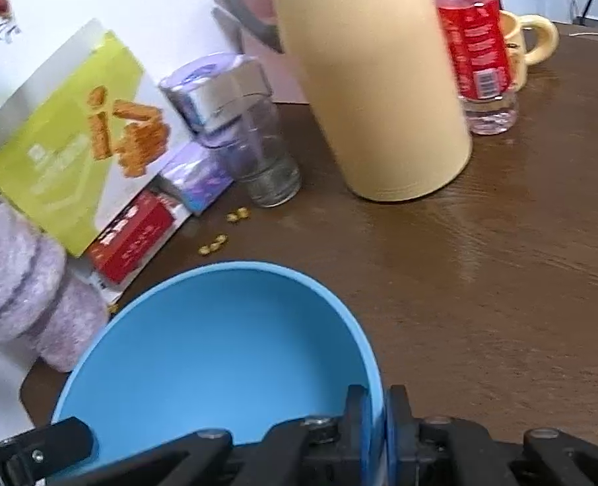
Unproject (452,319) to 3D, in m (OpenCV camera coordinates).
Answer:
(0.123, 0.061, 0.378)

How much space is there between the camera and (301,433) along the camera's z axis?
0.095m

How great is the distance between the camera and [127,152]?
552 millimetres

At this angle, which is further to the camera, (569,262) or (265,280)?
(569,262)

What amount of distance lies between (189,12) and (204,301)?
561 millimetres

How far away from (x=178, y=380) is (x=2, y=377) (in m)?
0.523

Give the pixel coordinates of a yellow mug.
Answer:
(531,43)

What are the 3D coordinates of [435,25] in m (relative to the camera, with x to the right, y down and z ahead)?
(0.108, -0.186, 0.374)

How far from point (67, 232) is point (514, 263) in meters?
0.489

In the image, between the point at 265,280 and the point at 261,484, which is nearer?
the point at 261,484

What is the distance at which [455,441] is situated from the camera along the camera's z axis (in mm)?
86

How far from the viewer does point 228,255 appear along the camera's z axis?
21.30 inches

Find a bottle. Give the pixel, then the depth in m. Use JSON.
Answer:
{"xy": [475, 37], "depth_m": 0.398}

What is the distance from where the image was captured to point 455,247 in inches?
16.52

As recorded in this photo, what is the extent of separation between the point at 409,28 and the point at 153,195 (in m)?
0.352

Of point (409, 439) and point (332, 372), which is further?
point (332, 372)

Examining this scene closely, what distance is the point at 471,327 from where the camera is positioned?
36.6 cm

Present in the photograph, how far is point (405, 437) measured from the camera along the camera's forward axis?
0.318ft

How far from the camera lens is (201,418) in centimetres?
20.3
